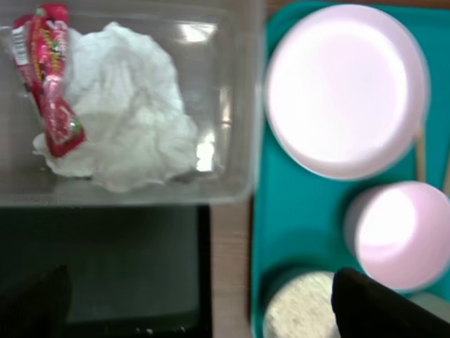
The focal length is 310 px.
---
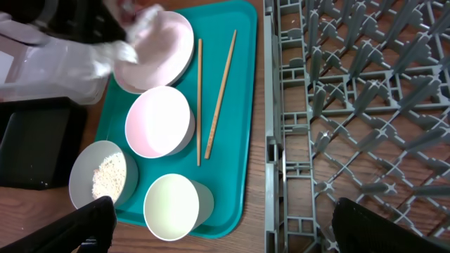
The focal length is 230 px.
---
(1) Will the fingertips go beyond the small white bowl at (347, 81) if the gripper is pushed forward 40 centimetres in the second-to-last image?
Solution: yes
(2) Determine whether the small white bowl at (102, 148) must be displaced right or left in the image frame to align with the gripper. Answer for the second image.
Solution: right
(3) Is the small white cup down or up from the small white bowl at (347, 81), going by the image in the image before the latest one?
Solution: down
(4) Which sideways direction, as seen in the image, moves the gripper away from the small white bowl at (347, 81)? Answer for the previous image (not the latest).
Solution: left
